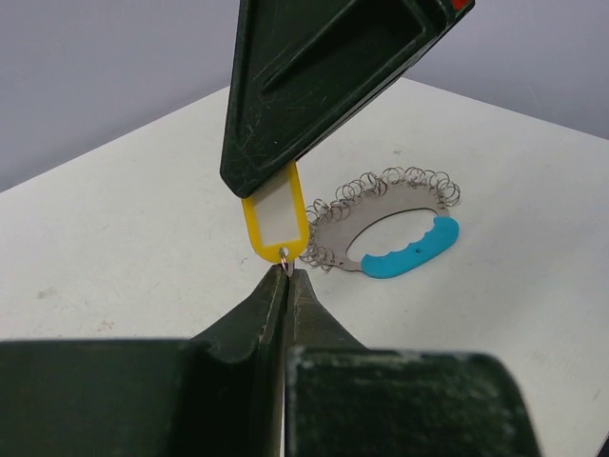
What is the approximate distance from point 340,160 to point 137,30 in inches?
14.97

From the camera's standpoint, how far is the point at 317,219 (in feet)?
1.40

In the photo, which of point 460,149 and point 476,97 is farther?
point 476,97

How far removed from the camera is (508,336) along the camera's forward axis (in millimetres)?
306

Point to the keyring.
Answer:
(376, 186)

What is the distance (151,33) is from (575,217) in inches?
25.04

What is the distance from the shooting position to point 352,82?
11.9cm

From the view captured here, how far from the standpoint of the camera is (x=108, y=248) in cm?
44.0

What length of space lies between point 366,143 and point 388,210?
141 millimetres

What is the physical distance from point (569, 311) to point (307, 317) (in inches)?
12.57

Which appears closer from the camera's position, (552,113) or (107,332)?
(107,332)

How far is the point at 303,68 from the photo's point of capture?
12.0 cm

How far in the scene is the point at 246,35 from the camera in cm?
11.8

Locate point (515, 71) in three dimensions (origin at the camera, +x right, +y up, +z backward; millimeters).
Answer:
(316, 239, -549)

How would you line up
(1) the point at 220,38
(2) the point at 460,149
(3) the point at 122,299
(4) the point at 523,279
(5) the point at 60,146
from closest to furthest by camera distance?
1. (4) the point at 523,279
2. (3) the point at 122,299
3. (2) the point at 460,149
4. (5) the point at 60,146
5. (1) the point at 220,38

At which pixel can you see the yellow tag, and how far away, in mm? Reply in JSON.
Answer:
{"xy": [277, 222], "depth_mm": 136}

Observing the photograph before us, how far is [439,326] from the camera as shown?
320 mm

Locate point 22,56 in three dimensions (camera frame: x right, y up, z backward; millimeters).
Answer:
(-378, 237, -499)

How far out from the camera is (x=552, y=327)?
30.7 centimetres
